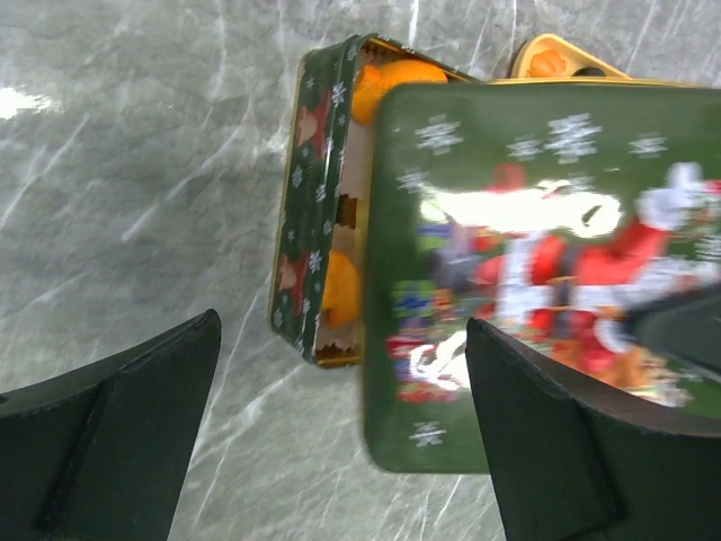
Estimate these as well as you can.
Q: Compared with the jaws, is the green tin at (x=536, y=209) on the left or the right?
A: right
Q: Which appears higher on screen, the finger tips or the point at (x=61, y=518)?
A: the finger tips
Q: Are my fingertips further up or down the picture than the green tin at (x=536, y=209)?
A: down
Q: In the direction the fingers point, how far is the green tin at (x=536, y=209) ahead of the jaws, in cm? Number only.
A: 5
